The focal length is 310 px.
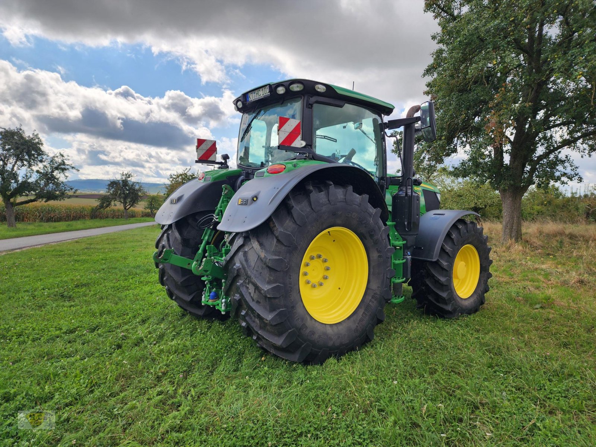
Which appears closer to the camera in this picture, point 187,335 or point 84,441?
point 84,441

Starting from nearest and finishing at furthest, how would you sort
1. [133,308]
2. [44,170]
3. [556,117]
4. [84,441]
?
[84,441]
[133,308]
[556,117]
[44,170]

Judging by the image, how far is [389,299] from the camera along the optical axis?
274 centimetres

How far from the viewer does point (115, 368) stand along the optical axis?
230 centimetres

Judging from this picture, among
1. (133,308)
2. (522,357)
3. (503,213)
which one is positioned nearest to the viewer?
(522,357)

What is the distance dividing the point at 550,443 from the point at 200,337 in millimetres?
2500

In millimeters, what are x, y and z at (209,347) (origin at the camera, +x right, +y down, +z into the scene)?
(-738, 1038, 2602)

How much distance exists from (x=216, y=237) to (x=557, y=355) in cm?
309

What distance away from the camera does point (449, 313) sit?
3348 mm

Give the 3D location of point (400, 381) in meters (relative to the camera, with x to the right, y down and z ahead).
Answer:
(0.70, 1.08, 2.13)

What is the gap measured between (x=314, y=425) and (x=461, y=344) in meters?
1.61

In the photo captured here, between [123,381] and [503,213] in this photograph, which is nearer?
[123,381]

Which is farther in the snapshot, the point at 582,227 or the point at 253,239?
the point at 582,227

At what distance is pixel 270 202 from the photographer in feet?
7.02

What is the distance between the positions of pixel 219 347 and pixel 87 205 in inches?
1448

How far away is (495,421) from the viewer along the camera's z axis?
5.83 feet

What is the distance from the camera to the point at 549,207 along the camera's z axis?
13055mm

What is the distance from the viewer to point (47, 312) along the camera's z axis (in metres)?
3.57

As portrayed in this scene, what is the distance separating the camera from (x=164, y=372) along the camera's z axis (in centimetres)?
228

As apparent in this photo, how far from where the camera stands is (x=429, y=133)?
3.20m

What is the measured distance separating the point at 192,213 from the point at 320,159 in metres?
1.38

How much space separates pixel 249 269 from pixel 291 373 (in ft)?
2.68

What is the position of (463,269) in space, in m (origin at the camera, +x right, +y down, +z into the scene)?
(1.98, 0.55, 3.71)
